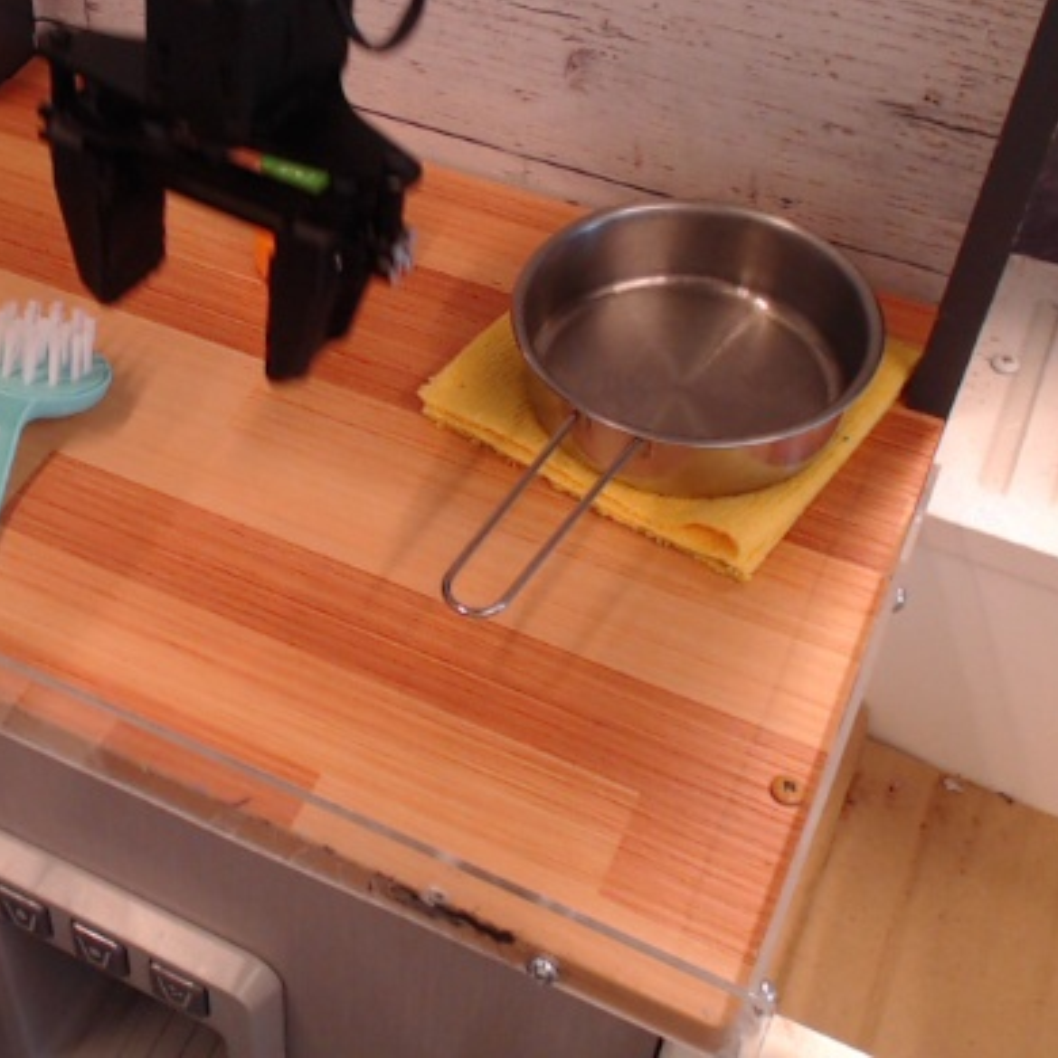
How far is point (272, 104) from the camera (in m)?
0.368
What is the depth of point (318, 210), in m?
0.370
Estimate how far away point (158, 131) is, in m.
0.397
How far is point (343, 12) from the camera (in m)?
0.381
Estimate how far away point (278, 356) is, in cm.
39.5
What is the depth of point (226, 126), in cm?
36.4
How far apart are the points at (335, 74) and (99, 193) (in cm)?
6.4
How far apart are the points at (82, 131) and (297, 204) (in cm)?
5.5
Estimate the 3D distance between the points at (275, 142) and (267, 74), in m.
0.015
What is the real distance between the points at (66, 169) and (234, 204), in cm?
4.3
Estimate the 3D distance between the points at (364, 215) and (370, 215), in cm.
0.3
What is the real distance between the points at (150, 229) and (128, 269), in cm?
1.2
